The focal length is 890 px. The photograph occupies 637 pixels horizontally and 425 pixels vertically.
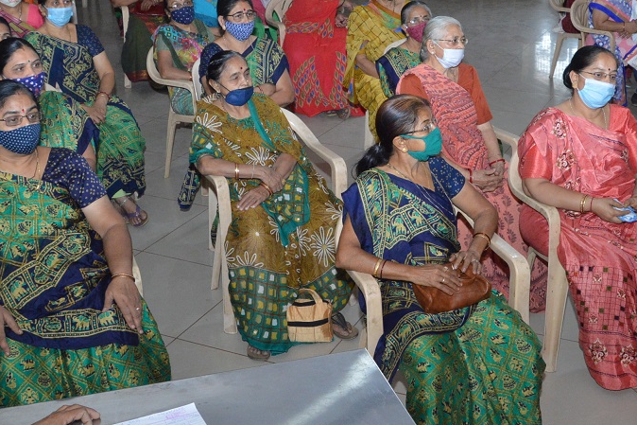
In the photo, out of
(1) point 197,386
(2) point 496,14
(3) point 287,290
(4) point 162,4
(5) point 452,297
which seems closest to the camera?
(1) point 197,386

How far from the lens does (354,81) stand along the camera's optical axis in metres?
4.86

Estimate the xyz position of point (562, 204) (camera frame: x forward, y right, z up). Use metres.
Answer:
(3.36, 0.94, 0.03)

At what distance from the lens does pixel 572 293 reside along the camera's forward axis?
133 inches

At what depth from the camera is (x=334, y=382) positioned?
2131 mm

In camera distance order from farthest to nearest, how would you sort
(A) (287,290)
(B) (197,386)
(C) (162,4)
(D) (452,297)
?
1. (C) (162,4)
2. (A) (287,290)
3. (D) (452,297)
4. (B) (197,386)

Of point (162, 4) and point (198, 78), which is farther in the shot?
point (162, 4)

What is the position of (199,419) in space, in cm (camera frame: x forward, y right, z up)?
(200, -26, -45)

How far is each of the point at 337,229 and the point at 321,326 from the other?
40 cm

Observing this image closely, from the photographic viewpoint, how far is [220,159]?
146 inches

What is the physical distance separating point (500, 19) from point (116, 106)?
651cm

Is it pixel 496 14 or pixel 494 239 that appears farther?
pixel 496 14

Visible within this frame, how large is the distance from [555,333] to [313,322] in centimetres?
98

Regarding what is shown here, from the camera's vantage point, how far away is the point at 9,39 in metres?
3.65

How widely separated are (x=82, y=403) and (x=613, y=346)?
2.08 meters

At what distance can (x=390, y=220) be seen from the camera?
291 cm

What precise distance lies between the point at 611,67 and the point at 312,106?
11.5 feet

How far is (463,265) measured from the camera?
2.85 metres

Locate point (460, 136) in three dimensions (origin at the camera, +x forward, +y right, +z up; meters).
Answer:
(3.91, 0.64, 0.34)

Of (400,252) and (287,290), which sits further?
(287,290)

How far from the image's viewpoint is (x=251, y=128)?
150 inches

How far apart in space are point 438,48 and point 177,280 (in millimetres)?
1645

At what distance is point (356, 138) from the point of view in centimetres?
617
